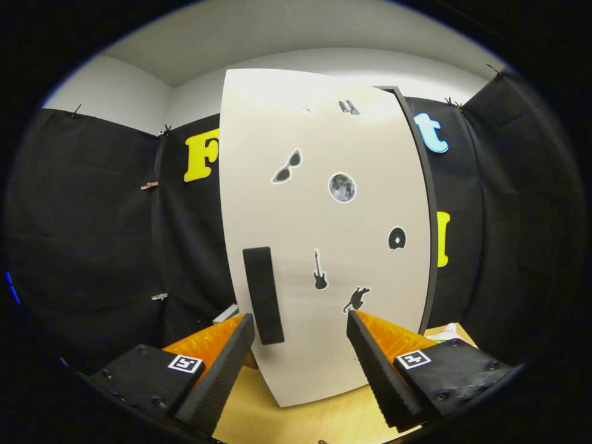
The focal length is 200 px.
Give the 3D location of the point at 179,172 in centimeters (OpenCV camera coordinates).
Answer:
(-59.9, -29.8, 88.8)

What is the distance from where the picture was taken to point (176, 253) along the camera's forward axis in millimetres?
853

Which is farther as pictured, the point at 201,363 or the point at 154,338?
the point at 154,338

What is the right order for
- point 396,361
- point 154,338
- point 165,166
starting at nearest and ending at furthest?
point 396,361 → point 154,338 → point 165,166

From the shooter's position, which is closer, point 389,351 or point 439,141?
point 389,351

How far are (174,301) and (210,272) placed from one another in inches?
13.40

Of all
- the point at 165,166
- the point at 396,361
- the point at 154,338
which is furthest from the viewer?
the point at 165,166

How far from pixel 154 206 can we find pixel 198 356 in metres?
1.093

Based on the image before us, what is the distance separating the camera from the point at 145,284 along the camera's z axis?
2.456 ft

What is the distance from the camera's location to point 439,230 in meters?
0.771

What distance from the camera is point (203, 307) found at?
836 millimetres

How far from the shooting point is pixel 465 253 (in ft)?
2.417

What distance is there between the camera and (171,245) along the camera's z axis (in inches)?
33.96

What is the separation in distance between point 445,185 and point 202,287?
1.295 meters

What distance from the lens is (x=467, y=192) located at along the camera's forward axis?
73.8cm

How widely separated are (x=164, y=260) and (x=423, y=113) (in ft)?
5.395

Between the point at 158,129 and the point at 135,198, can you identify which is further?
the point at 158,129

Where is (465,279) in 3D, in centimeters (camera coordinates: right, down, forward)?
(88.2, 33.1, 72.8)

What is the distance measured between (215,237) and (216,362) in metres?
0.817

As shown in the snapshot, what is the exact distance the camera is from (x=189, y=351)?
0.080 m

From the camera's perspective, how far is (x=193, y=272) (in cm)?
85.4

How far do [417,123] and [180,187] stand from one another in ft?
4.161

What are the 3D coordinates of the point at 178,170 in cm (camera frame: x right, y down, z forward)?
(-60.6, -31.1, 89.0)
